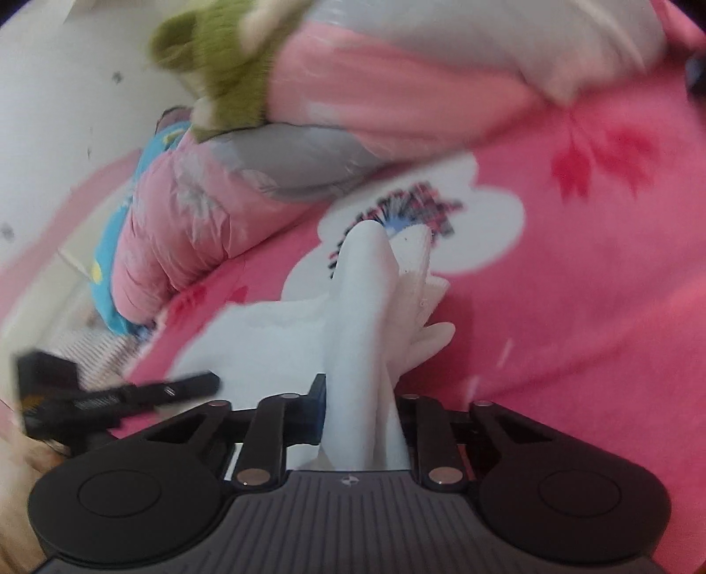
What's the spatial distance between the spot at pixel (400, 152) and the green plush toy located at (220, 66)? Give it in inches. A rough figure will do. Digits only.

9

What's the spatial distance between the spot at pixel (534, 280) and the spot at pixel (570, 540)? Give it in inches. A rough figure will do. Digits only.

6

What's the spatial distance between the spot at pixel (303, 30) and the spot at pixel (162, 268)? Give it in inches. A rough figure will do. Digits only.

20

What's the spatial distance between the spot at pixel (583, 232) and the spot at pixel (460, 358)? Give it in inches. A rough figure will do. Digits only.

4

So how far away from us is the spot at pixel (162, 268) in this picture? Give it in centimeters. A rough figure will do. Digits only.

57

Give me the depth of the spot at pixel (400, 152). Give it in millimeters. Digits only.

313

